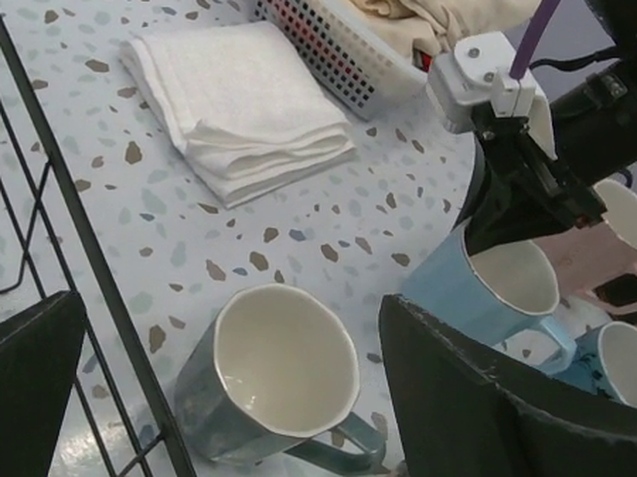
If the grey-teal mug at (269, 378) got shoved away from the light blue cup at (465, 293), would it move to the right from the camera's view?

No.

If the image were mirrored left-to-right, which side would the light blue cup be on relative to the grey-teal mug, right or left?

Left.

